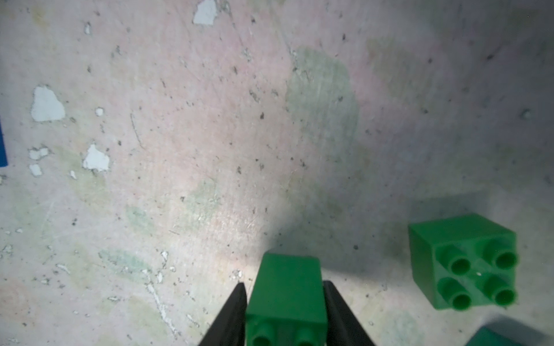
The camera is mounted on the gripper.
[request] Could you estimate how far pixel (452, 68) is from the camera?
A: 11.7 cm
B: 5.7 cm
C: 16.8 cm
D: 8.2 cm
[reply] D
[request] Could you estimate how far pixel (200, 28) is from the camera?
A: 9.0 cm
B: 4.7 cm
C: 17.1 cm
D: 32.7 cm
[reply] A
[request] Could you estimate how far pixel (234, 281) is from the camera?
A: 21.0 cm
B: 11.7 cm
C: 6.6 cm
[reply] B
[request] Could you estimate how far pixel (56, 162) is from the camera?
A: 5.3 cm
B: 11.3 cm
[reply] B
